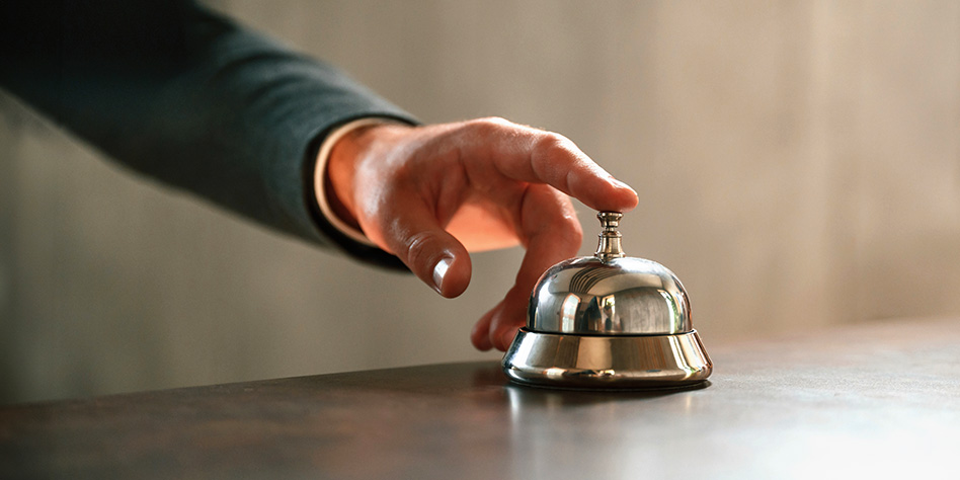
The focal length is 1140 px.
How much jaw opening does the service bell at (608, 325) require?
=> 73 millimeters
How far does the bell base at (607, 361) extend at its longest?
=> 85 millimeters
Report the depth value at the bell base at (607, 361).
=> 461 millimeters
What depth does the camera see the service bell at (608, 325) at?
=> 466 millimeters
